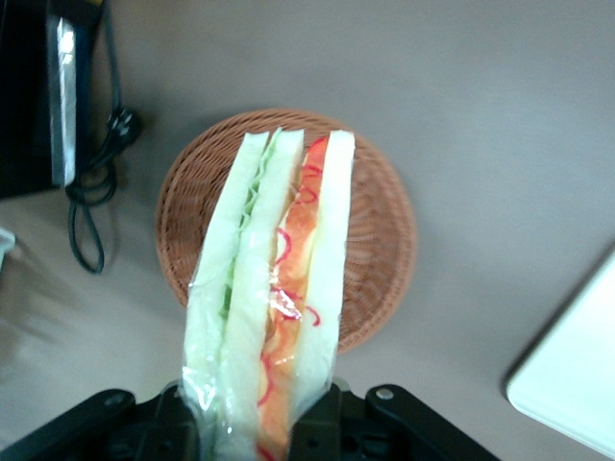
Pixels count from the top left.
1. Which of the two, the spot at (x=40, y=357) or the basket at (x=385, y=225), is further from the camera? Answer in a sentence.
The spot at (x=40, y=357) is more distant.
2. Depth of the spot at (x=357, y=415) from the viewer? Tell me briefly.
Looks like 10.8 centimetres.
3. Any idea how far the spot at (x=106, y=417) is from the spot at (x=44, y=240)? Tell me briefly.
Roughly 51.3 centimetres in a straight line.
